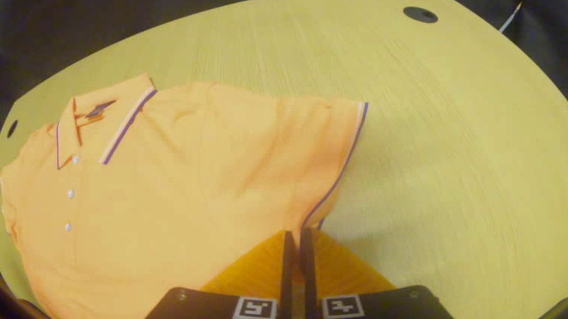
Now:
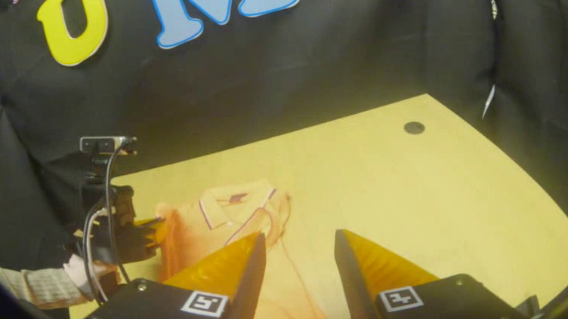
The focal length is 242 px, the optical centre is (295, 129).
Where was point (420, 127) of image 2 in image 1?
[427, 15]
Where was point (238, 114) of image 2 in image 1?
out of view
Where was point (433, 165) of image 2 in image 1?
[461, 74]
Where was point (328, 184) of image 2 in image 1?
[246, 84]
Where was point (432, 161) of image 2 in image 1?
[457, 68]
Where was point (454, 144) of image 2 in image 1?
[486, 52]
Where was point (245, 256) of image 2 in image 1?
moved
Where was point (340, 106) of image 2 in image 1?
out of view
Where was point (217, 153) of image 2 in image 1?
[112, 49]
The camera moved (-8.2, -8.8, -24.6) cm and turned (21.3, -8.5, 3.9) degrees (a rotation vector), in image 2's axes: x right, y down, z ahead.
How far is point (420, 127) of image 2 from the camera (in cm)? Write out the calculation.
Match in image 1: (427, 15)
Lens distortion: too large to triangulate
Estimated depth ≈ 56.1 cm
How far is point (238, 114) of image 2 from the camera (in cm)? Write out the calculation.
Match in image 1: out of view, so can't triangulate
Estimated depth ≈ 65.0 cm
